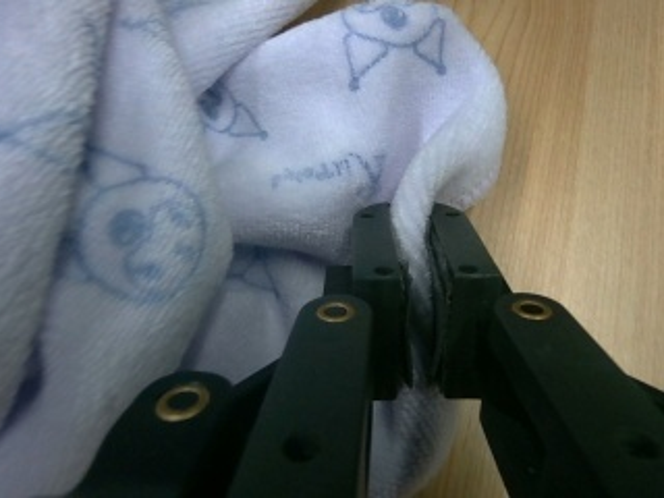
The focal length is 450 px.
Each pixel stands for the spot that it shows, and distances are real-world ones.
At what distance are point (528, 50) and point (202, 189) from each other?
115mm

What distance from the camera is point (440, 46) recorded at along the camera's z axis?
0.122m

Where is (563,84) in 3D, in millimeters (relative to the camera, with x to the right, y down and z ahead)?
(74, -53, 136)

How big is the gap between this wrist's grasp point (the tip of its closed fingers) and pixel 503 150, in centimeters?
4.0

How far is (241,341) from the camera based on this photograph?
0.104 metres

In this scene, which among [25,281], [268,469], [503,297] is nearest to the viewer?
[268,469]

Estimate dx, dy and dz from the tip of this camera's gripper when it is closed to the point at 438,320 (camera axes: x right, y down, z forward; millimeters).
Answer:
(0, 11, -27)

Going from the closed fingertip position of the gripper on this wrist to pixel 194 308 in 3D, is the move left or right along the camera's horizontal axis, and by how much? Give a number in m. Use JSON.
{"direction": "left", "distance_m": 0.050}

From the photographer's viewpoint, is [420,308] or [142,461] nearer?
[142,461]

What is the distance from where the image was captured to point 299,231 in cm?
10.7

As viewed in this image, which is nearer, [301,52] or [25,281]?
[25,281]

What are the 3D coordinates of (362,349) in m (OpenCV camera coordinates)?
(0.005, 0.015, 0.065)

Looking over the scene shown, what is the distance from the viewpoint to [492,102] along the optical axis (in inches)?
4.44

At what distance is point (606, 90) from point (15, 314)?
165 millimetres

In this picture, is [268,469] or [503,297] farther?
[503,297]

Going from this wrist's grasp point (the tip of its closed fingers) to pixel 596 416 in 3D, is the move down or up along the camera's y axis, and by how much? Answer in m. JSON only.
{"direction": "down", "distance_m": 0.018}

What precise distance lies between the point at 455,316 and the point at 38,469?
8.7cm

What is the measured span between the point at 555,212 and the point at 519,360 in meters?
0.071

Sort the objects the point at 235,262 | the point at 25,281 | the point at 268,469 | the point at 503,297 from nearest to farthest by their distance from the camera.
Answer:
the point at 268,469 < the point at 503,297 < the point at 25,281 < the point at 235,262

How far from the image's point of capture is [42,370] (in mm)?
98

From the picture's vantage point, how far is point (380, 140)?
12.0 cm

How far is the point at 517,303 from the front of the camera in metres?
0.071

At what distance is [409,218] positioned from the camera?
9.9 centimetres

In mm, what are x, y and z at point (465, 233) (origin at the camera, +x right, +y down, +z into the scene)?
(28, -3, 90)

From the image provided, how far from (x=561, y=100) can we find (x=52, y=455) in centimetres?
15.9

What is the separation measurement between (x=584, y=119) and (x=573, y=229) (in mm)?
38

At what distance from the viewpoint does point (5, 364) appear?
94mm
